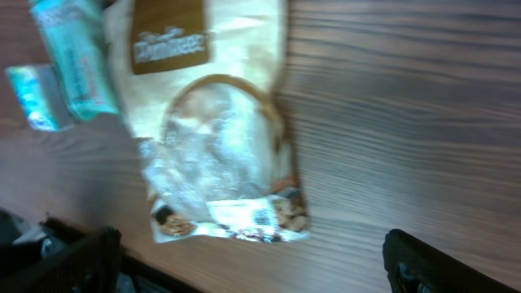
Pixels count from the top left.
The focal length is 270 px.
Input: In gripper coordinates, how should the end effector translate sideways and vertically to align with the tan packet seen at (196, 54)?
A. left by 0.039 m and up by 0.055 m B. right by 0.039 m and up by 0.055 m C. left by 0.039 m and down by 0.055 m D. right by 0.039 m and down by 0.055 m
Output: A
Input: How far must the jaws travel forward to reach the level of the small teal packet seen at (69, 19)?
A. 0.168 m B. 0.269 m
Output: A
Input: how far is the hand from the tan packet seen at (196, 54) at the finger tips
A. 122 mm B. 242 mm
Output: A
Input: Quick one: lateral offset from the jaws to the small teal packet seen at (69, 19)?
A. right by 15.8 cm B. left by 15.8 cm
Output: B
